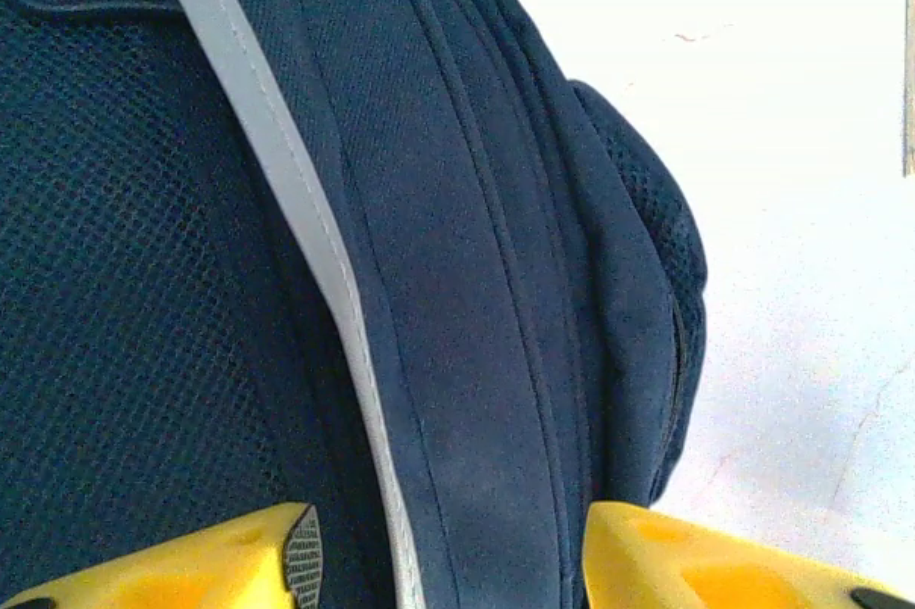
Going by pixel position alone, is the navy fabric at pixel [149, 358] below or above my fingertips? above
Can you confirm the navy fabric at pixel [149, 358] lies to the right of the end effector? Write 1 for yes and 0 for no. 0
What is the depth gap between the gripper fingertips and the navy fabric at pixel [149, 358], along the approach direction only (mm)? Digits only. 15
